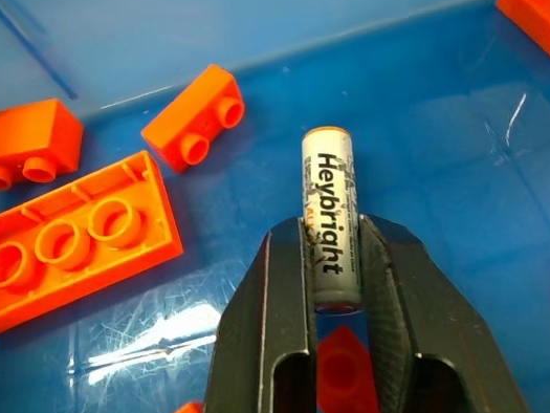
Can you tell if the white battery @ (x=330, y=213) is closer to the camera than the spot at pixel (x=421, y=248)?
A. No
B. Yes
A

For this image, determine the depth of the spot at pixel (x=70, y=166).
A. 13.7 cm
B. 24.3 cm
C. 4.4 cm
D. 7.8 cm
A

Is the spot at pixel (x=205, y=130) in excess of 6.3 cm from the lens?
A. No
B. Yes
B

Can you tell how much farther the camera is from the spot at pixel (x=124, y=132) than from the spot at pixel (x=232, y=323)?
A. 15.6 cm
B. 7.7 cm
B

